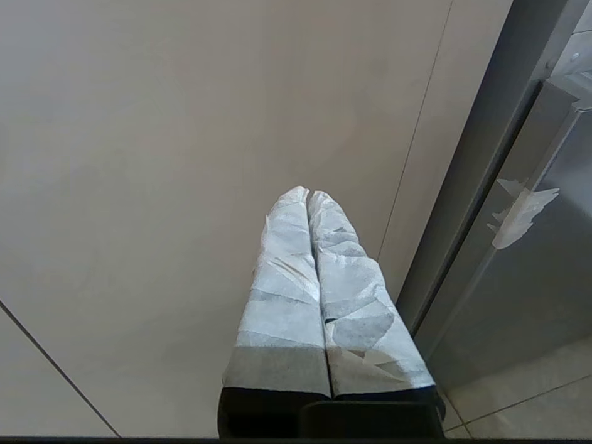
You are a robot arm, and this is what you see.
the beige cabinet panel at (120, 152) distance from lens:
312mm
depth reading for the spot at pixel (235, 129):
339mm
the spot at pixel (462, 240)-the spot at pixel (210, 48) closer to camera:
The spot at pixel (210, 48)
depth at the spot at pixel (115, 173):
324mm
